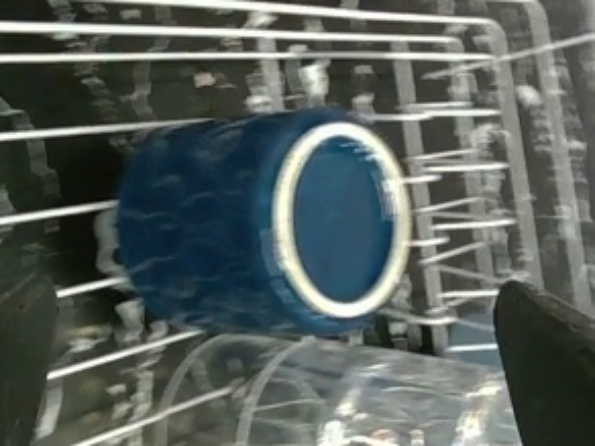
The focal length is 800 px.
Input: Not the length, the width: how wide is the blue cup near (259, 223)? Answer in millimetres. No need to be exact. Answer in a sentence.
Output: To fit around the blue cup near (259, 223), the fingers should spread 75 mm.
